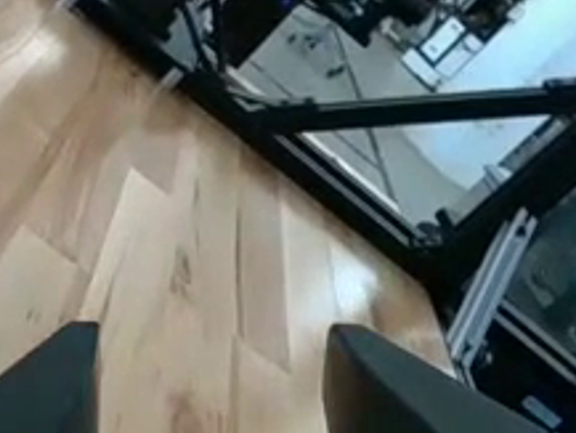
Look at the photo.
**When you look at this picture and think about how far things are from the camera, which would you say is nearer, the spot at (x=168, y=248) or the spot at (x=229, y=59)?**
spot at (x=168, y=248)

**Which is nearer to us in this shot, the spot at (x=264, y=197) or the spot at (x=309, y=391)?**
spot at (x=309, y=391)

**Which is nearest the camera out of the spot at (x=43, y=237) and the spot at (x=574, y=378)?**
spot at (x=43, y=237)

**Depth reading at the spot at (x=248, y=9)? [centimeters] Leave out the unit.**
72.7

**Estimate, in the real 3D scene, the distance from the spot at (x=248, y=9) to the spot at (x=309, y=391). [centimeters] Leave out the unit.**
36.0

